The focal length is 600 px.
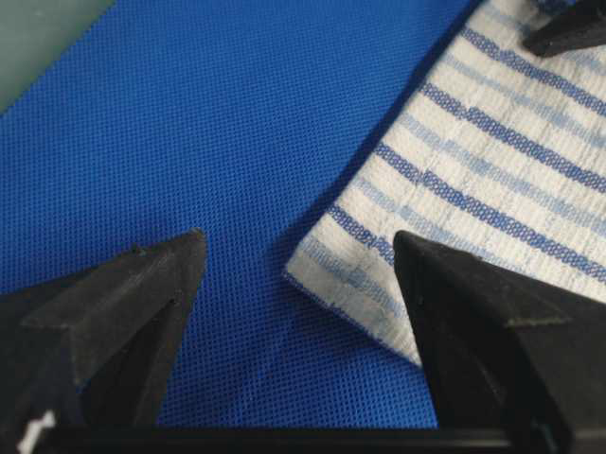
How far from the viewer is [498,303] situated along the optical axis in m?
0.104

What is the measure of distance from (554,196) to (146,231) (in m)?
0.128

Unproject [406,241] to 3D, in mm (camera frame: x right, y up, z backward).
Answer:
(29, -5, -150)

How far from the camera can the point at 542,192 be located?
7.39 inches

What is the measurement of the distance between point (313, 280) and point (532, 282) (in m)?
0.074

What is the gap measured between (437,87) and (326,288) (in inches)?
3.12

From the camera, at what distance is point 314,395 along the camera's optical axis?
17.2 cm

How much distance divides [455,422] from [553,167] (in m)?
0.103

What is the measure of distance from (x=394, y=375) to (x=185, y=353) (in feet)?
0.201

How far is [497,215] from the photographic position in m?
0.185

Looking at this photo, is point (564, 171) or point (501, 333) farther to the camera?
point (564, 171)

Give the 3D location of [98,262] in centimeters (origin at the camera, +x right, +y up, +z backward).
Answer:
(-5.9, -1.3, -18.4)

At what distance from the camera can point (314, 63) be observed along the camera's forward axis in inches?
8.33

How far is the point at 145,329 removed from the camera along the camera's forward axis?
139 mm

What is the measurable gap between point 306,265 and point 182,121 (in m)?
0.066

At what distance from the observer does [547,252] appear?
18.1 cm

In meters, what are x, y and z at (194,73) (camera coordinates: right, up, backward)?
(-0.033, 0.051, -0.208)

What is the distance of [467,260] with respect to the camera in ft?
0.426

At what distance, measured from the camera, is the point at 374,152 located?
0.192 metres

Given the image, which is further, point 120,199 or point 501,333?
point 120,199

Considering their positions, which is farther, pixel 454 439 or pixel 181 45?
pixel 181 45
